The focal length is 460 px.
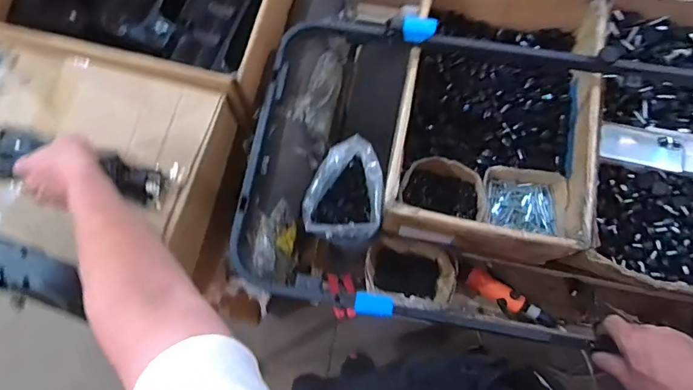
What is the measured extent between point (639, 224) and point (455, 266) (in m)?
0.35

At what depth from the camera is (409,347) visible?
4.838 ft

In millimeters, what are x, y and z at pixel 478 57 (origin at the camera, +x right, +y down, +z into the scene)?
(288, -300, 1005)

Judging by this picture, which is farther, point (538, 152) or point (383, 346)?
point (383, 346)

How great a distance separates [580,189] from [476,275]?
251mm

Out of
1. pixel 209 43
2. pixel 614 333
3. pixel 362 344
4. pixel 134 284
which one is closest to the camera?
pixel 134 284

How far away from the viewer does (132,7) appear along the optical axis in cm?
88.7

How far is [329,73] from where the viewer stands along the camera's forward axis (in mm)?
841

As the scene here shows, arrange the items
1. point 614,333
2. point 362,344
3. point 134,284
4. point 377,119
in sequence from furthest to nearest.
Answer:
point 362,344
point 377,119
point 614,333
point 134,284

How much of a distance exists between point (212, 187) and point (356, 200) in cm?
26.3

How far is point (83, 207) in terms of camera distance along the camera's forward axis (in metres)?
0.52

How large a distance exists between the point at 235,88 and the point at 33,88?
36.0cm

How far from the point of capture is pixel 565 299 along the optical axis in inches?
36.48

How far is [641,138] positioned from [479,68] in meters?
0.34

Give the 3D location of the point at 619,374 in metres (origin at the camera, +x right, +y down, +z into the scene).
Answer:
(0.339, 0.223, 0.574)

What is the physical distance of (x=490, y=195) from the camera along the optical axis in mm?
916

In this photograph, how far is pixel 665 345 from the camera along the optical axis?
0.54 meters

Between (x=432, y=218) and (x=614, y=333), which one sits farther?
(x=432, y=218)

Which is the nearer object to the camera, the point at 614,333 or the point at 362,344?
the point at 614,333

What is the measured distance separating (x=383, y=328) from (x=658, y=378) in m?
0.99

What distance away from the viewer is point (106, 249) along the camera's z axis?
463 mm

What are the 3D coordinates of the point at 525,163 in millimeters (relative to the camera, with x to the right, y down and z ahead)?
(357, -64, 923)

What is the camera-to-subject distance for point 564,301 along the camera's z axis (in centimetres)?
92.5
